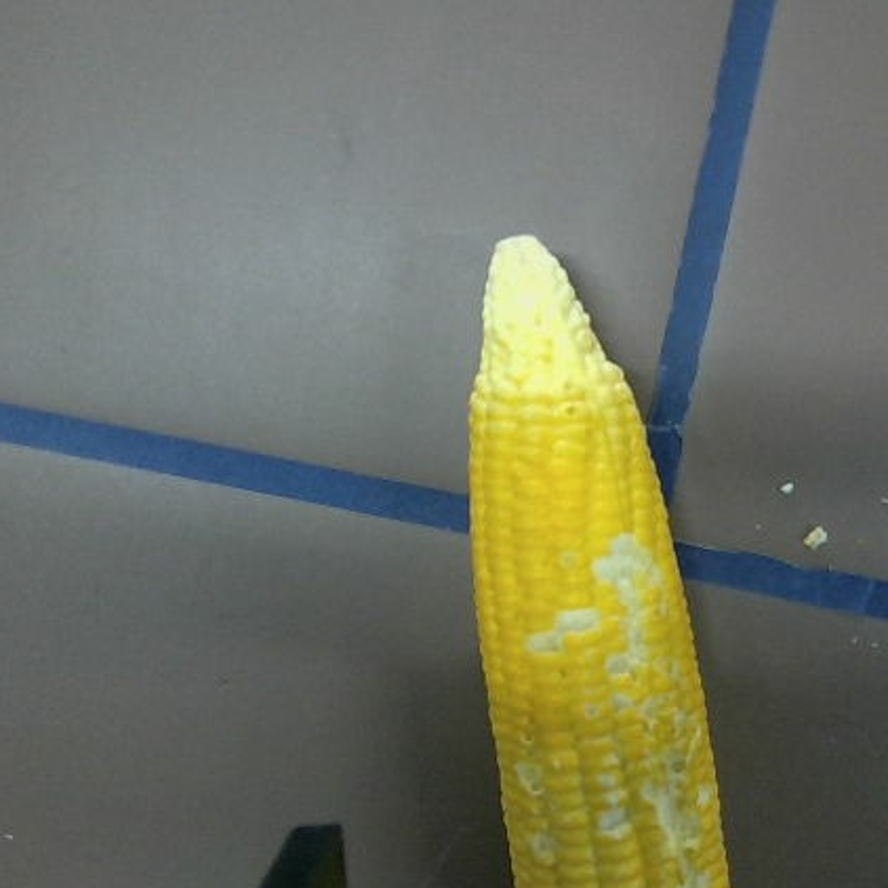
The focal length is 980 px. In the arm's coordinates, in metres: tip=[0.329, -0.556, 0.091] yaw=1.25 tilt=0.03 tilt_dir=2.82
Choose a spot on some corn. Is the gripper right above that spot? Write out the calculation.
Corn: pixel (609, 798)
Going straight down, the gripper lands at: (618, 747)
Gap right in the image ~ -0.003 m
Gap up in the image ~ -0.011 m
Image right, in the arm's axes = (cos(yaw), sin(yaw)) = (cos(1.25), sin(1.25)) = (0.315, 0.949)
Image up, in the arm's axes = (-sin(yaw), cos(yaw)) = (-0.949, 0.315)
Move = gap right * image right + gap up * image up = -0.003 * (0.315, 0.949) + (-0.011) * (-0.949, 0.315) = (0.009, -0.006) m
Target = tip + move = (0.329, -0.556) + (0.009, -0.006) = (0.338, -0.562) m
Length of the move = sqrt(0.009**2 + (-0.006)**2) = 0.011 m
Lined up (within 0.02 m)? 0.011 < 0.02, so yes
